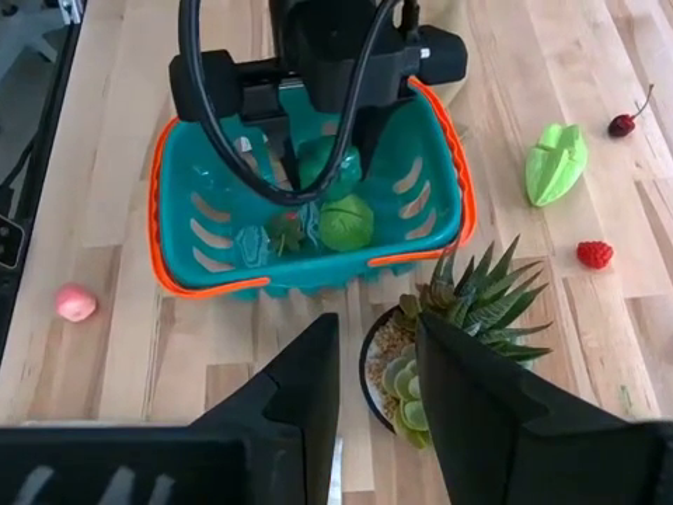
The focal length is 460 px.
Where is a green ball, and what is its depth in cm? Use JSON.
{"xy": [345, 216], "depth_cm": 37.7}
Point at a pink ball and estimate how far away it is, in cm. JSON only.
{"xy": [76, 302], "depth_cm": 38.3}
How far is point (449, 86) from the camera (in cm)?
44.3
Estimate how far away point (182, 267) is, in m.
0.315
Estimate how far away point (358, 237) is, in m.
0.379
